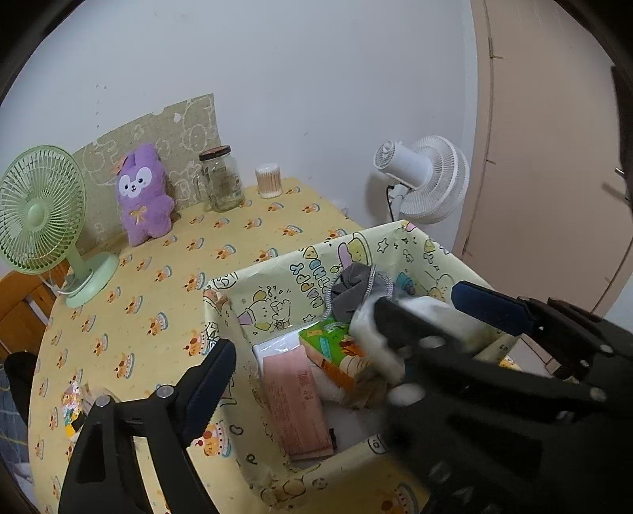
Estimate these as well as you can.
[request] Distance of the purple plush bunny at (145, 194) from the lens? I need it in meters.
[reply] 0.399m.
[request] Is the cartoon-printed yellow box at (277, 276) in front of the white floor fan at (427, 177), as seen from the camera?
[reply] Yep.
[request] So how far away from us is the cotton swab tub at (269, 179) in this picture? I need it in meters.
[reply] 0.509m.
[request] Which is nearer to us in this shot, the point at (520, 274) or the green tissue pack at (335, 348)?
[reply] The green tissue pack at (335, 348).
